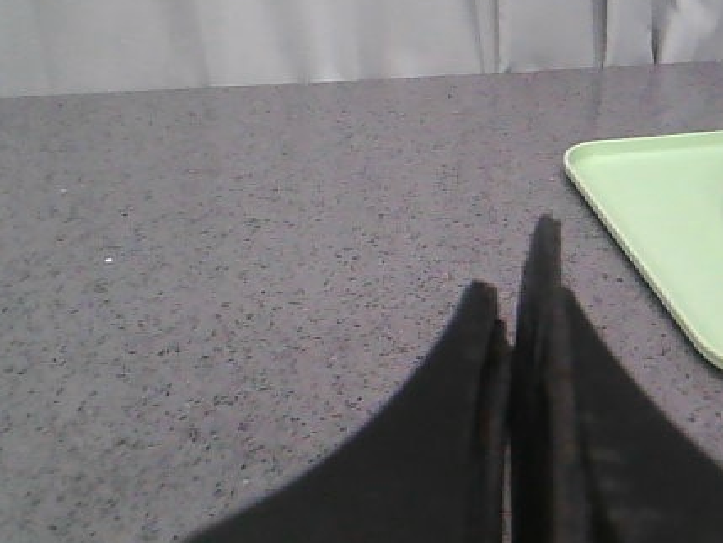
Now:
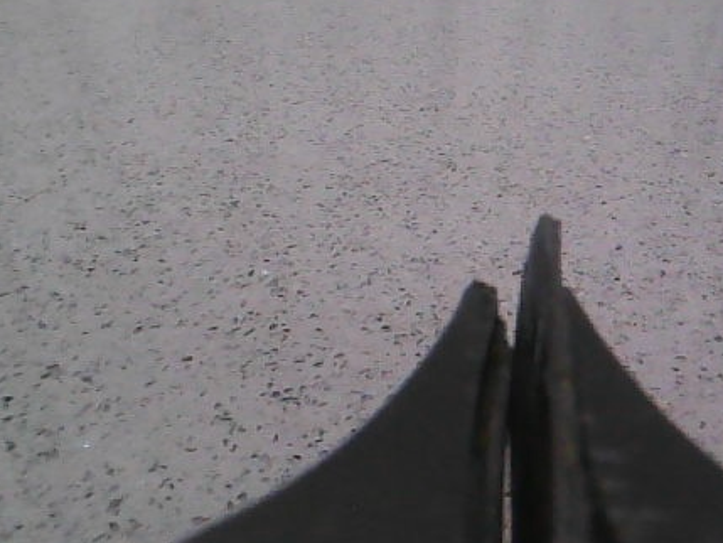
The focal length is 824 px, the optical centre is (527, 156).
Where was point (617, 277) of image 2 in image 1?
out of view
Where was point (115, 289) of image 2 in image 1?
out of view
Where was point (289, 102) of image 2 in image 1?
[12, 370]
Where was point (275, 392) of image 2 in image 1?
out of view
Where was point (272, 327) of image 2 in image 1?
out of view
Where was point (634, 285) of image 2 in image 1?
out of view
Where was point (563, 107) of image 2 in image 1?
[310, 317]
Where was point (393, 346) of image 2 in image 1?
out of view
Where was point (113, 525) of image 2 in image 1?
out of view
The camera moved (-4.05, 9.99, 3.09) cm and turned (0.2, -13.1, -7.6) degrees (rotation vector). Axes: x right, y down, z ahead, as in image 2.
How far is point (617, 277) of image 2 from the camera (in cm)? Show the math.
In image 1: out of view, so can't triangulate
Depth by eye ≈ 27.6 cm
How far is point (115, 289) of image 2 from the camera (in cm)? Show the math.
In image 1: out of view, so can't triangulate
Depth by eye ≈ 25.4 cm
